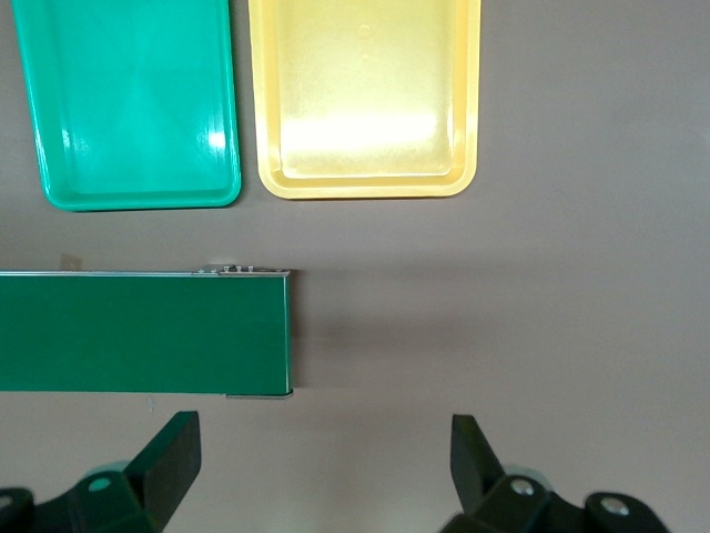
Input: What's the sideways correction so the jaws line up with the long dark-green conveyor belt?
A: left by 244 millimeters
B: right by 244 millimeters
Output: A
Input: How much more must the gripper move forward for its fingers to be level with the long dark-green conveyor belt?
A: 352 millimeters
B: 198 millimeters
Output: A
